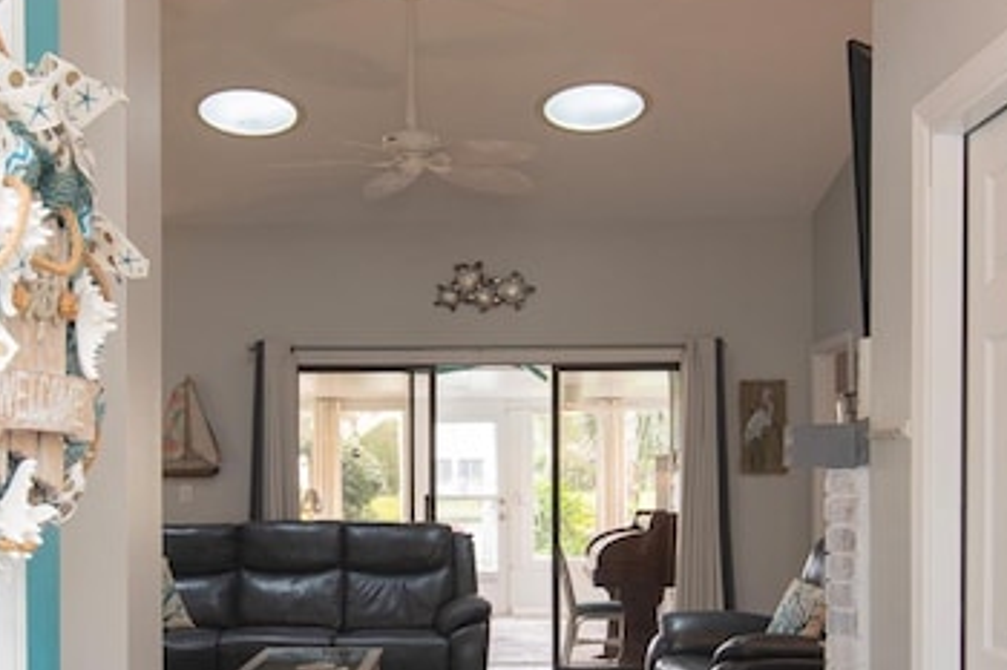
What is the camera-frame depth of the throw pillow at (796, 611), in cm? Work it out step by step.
Edges: (797, 577), (797, 636)
Physical span parallel to the image plane ≈ 26.7 cm
Apparent span = 636 - 577 = 59 px
Focal length ≈ 1080 px
Distance = focal length * physical span / apparent span = 1080 * 26.7 / 59 = 488.7 cm
